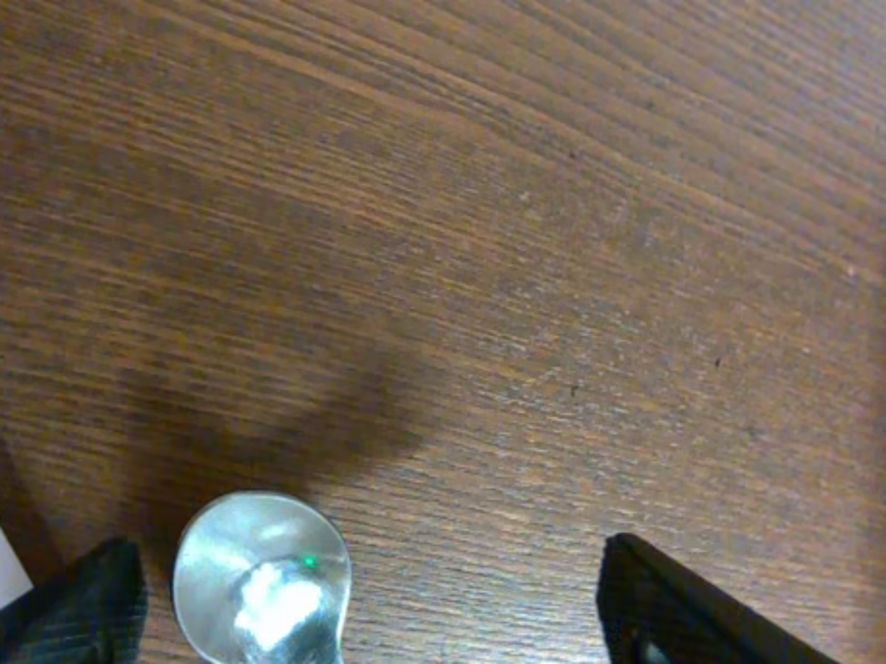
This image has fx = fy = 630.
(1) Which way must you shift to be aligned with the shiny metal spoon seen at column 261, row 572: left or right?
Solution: left
